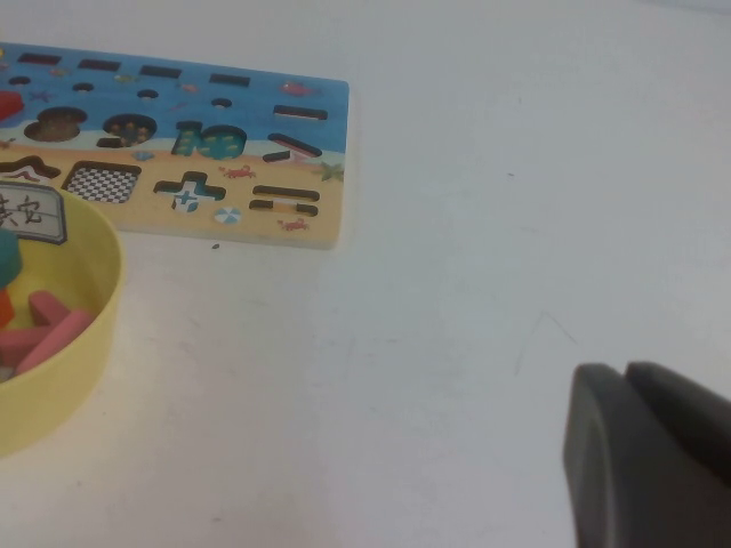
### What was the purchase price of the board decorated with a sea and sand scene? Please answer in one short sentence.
The price of the board cannot be determined from the photo.

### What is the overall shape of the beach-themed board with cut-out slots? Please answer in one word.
Rectangular

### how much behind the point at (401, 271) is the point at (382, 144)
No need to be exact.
9 cm

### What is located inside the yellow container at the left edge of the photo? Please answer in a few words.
Pink, red and teal pieces

